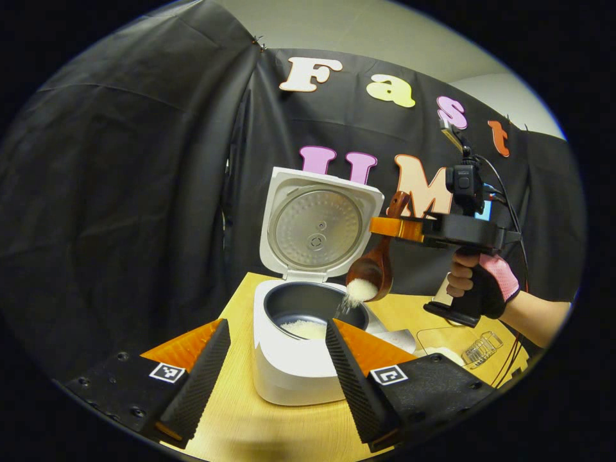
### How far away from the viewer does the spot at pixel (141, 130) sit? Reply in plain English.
Somewhere near 31.2 cm.

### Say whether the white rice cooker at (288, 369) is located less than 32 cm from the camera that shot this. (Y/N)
Y

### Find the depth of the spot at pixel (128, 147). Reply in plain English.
Close to 29.4 cm.

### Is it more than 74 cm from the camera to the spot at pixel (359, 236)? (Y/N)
N

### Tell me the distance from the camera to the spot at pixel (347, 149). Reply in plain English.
Estimated at 75.3 cm.

